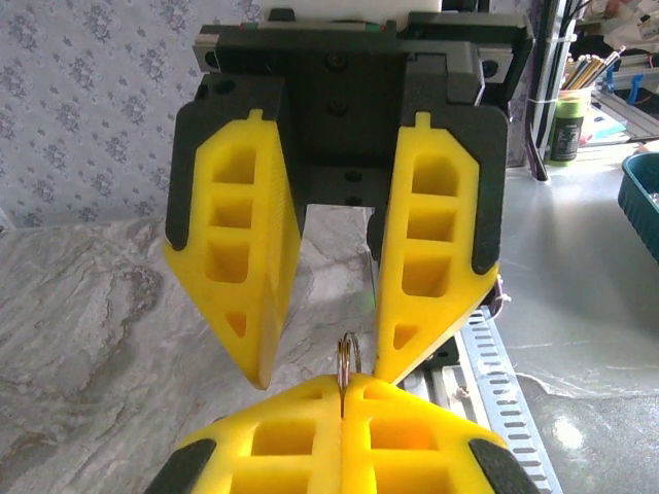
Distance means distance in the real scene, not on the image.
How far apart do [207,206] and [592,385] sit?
0.418m

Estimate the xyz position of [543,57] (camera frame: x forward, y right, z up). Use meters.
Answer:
(0.591, 0.308, 0.282)

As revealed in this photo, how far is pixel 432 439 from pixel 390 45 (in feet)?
0.308

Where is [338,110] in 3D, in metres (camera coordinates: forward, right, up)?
(0.122, 0.001, 0.041)

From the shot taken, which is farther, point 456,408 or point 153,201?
point 153,201

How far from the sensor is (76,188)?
75.9 cm

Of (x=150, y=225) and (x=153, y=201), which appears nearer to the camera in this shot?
(x=150, y=225)

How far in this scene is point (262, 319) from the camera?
0.309 ft

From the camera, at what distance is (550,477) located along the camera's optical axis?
1.065 feet

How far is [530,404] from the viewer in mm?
373

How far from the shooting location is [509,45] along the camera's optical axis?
11.3 cm

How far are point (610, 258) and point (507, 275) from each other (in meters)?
0.134

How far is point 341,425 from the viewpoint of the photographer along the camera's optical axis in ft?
0.224

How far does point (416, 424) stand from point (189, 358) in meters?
0.433

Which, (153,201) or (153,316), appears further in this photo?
(153,201)

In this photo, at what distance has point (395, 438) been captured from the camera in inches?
2.85

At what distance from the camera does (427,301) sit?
0.298 ft
